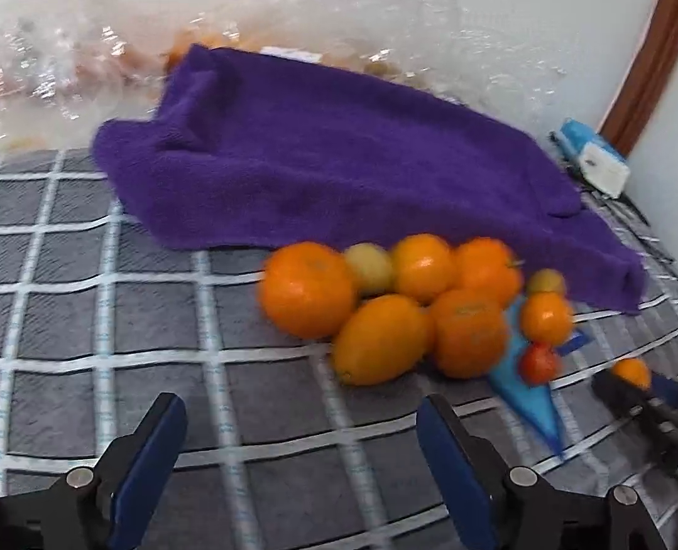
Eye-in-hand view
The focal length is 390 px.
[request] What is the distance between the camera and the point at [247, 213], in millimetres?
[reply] 169 millimetres
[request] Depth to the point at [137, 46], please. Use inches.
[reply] 9.7 inches
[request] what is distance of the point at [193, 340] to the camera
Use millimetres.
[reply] 140 millimetres
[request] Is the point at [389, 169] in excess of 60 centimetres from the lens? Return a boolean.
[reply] False
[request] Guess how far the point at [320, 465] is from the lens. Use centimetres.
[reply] 12.2 centimetres
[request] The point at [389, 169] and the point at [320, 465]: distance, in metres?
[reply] 0.208 metres
